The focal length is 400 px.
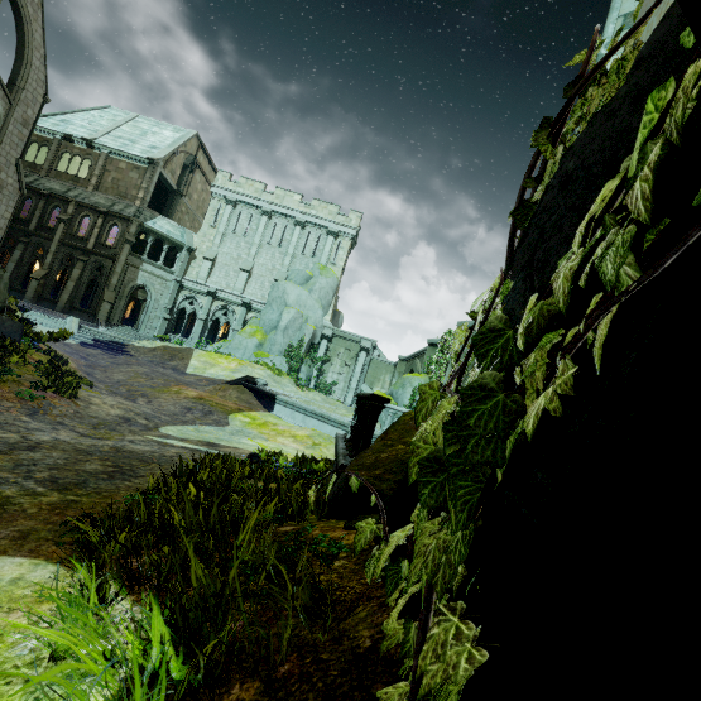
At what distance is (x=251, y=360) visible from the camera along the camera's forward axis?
32159mm

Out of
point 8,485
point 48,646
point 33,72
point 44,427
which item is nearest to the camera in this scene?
point 48,646

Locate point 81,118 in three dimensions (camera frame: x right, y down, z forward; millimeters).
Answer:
(-24859, -21369, 36188)

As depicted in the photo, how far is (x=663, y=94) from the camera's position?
47.2 inches

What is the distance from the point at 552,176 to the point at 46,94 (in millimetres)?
36866

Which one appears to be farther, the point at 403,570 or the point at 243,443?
the point at 243,443

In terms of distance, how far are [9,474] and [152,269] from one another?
110 ft

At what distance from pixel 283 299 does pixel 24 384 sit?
2533cm

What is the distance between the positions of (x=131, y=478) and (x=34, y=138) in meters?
42.7

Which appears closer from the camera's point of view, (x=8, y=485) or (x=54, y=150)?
(x=8, y=485)

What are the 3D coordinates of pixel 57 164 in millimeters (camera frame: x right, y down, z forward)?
(-25243, -15923, 33584)

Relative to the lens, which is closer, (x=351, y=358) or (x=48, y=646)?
(x=48, y=646)

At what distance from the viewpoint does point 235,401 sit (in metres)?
17.2

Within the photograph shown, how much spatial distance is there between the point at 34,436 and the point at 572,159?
26.1 ft

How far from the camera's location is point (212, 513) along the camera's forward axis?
2.40 metres

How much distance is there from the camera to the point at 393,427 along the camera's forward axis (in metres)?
5.40

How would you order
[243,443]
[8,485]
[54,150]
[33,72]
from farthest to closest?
[54,150]
[33,72]
[243,443]
[8,485]

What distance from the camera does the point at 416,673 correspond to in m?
1.23

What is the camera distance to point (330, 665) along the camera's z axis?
1590mm

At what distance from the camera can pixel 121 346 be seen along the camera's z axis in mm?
24623

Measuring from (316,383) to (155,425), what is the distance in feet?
80.2

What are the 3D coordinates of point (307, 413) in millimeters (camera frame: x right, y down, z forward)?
(-1706, 2438, 15450)

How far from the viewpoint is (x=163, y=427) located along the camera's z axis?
32.8 ft
